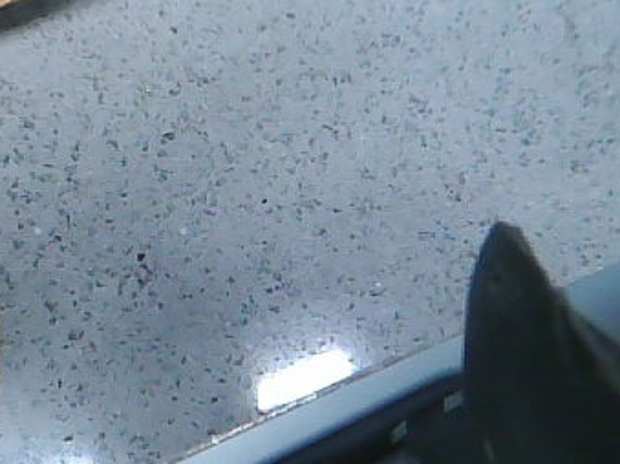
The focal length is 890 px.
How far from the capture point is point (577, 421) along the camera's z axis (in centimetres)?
9.2

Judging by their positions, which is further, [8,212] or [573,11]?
[573,11]

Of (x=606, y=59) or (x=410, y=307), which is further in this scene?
(x=606, y=59)

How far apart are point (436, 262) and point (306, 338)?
0.052m

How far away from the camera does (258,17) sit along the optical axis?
0.310 metres

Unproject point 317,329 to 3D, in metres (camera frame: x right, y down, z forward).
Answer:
(0.002, 0.032, 0.302)

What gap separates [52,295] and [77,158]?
0.149 ft

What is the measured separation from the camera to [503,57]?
1.063 ft

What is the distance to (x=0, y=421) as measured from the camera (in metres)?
0.282

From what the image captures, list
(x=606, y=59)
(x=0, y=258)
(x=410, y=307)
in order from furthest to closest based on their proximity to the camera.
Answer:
(x=606, y=59) → (x=410, y=307) → (x=0, y=258)

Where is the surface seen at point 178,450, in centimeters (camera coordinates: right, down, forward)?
(-4.2, 6.8, 29.1)

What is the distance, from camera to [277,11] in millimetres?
312

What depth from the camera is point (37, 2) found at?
29.7 cm

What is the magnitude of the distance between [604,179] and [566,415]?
9.74 inches

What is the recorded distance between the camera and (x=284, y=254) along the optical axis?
30.3 centimetres

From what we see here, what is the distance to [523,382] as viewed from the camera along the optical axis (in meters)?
0.102

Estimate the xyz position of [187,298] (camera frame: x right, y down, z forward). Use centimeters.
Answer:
(-4.0, 2.2, 29.6)

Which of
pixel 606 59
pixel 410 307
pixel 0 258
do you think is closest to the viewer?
pixel 0 258

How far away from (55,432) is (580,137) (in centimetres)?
20.4

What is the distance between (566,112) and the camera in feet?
1.068

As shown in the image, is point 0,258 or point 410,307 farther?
point 410,307
